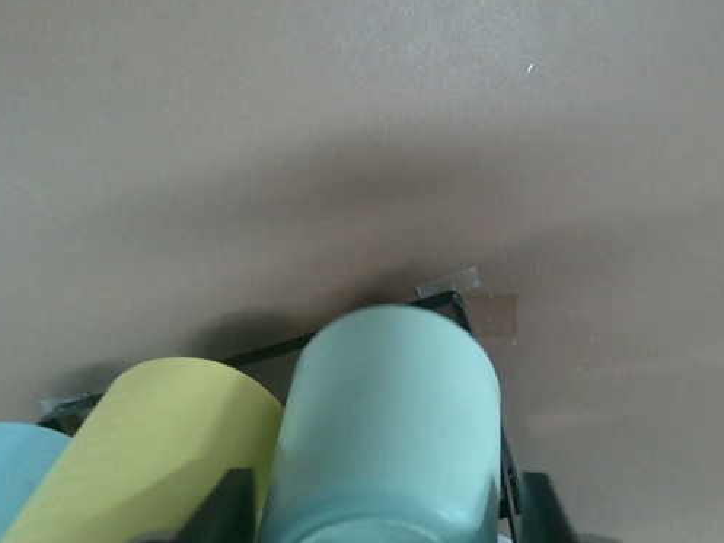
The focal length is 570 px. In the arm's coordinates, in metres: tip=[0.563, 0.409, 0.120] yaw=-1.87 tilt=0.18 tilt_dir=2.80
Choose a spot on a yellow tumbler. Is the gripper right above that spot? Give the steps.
Yellow tumbler: at (150, 447)
Spot straight below the gripper: (391, 494)
Offset right in the picture ≈ -0.070 m
Offset up in the picture ≈ 0.014 m
Picture right, in the arm's axes = (cos(yaw), sin(yaw)) = (cos(-1.87), sin(-1.87)) = (-0.295, -0.956)
Picture up, in the arm's axes = (-sin(yaw), cos(yaw)) = (0.956, -0.295)
Move = offset right * picture right + offset up * picture up = -0.070 * (-0.295, -0.956) + 0.014 * (0.956, -0.295) = (0.034, 0.063) m
Target = tip + move = (0.563, 0.409) + (0.034, 0.063) = (0.597, 0.472) m
Distance to move = sqrt(0.034^2 + 0.063^2) = 0.072 m
Lined up (within 0.02 m)? 0.072 >= 0.02, so no
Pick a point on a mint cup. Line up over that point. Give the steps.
Mint cup: at (391, 434)
Spot straight below the gripper: (391, 494)
Offset right in the picture ≈ 0.001 m
Offset up in the picture ≈ 0.030 m
Picture right, in the arm's axes = (cos(yaw), sin(yaw)) = (cos(-1.87), sin(-1.87)) = (-0.295, -0.956)
Picture up, in the arm's axes = (-sin(yaw), cos(yaw)) = (0.956, -0.295)
Move = offset right * picture right + offset up * picture up = 0.001 * (-0.295, -0.956) + 0.030 * (0.956, -0.295) = (0.028, -0.010) m
Target = tip + move = (0.563, 0.409) + (0.028, -0.010) = (0.591, 0.399) m
Distance to move = sqrt(0.028^2 + (-0.010)^2) = 0.030 m
Lined up to begin with (within 0.02 m)? 0.030 >= 0.02, so no
